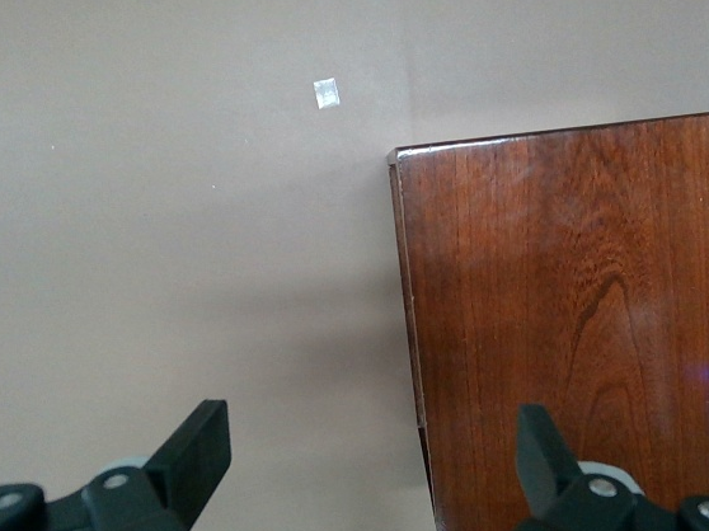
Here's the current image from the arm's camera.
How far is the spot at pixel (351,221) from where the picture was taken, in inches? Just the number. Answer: 22.3
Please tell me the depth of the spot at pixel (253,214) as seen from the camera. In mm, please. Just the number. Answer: 567
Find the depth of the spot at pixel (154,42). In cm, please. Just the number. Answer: 53.5
